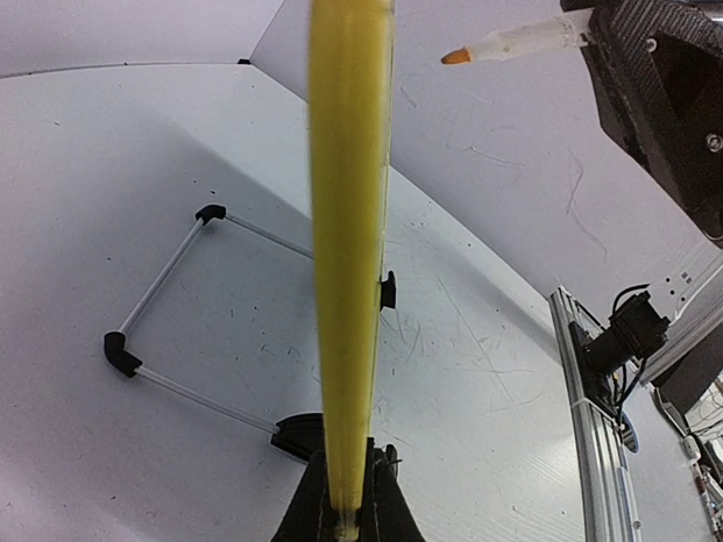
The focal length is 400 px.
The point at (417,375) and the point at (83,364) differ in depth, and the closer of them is the point at (83,364).
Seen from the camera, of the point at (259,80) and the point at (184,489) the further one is the point at (259,80).
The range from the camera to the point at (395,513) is 6.7 centimetres.
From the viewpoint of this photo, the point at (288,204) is 38.4 centimetres away.
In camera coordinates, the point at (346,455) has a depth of 6.2 centimetres.
